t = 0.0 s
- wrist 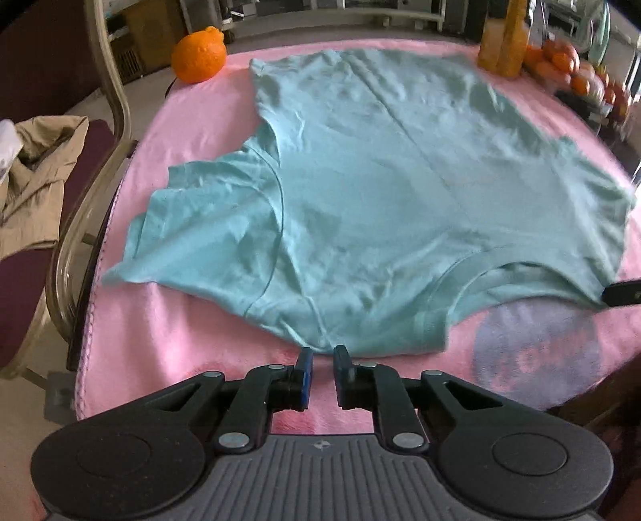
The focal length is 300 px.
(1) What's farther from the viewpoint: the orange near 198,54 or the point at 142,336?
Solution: The orange near 198,54.
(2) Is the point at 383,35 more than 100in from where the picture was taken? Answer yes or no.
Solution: No.
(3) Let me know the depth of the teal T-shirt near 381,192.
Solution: 9.0in.
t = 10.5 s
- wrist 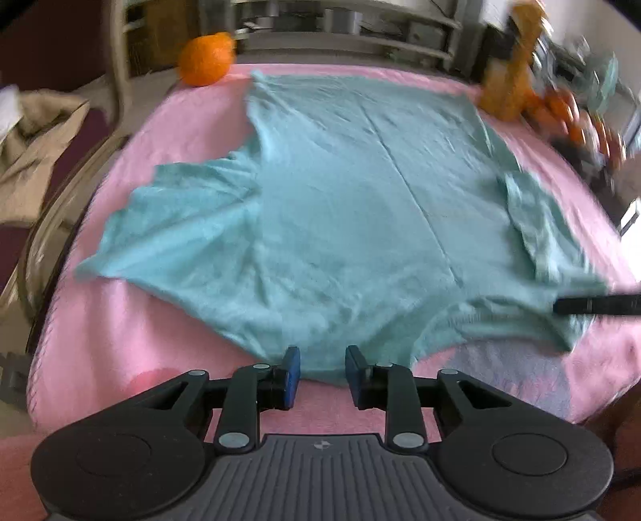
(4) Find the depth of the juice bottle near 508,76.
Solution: 13.9in.
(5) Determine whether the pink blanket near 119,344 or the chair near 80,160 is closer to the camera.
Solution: The pink blanket.
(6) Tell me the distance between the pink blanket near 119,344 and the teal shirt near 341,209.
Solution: 7.6in.
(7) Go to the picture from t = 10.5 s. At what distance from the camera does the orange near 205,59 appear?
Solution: 13.5in.
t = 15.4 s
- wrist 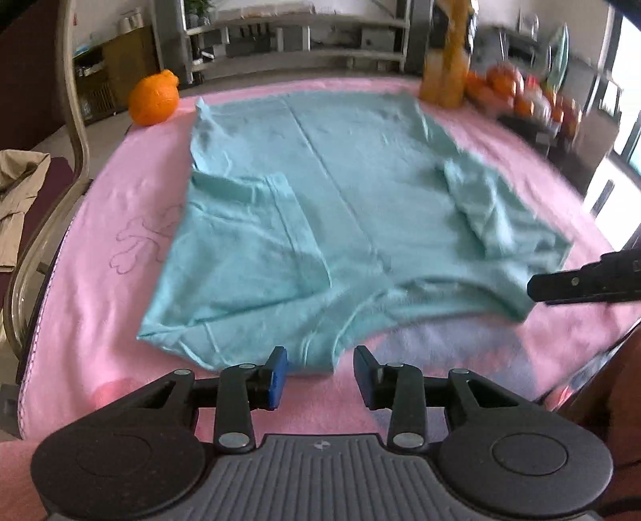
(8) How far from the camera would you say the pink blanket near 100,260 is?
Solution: 8.9in.
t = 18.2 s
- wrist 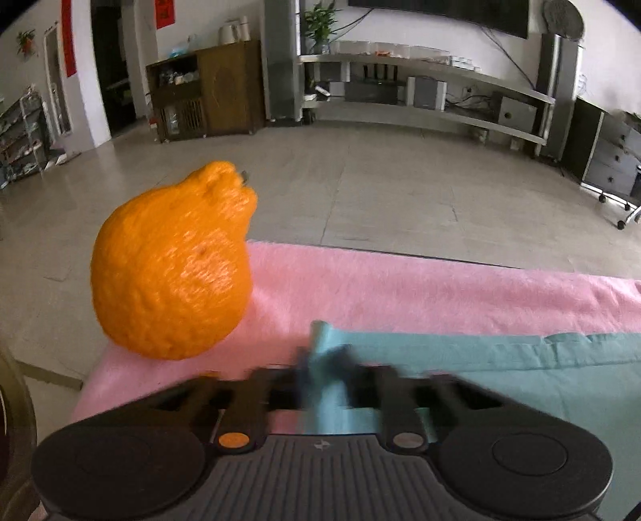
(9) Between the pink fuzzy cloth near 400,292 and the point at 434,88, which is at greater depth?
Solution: The point at 434,88.
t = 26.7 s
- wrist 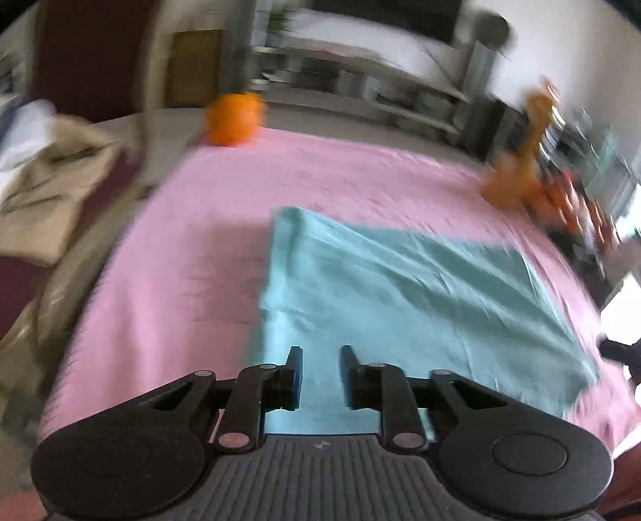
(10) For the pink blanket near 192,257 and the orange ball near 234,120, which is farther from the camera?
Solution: The orange ball.
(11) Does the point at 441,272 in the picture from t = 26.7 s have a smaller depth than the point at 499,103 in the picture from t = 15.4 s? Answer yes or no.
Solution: Yes.
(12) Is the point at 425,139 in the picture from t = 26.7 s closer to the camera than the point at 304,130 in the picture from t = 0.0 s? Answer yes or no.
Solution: No.
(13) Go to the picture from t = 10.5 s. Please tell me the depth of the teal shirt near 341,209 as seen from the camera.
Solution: 9.2in.
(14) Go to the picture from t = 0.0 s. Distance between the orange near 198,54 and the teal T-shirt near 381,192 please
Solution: 15.3in.
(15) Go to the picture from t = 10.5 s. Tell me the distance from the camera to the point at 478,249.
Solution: 8.9in.
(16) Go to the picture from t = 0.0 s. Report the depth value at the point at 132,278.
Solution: 7.3in.
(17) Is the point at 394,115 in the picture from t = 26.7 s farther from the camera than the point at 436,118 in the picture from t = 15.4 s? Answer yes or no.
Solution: Yes.
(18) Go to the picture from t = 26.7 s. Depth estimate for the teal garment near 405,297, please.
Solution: 10.6in.
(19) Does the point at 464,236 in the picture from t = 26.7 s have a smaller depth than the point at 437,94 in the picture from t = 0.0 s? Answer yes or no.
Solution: No.
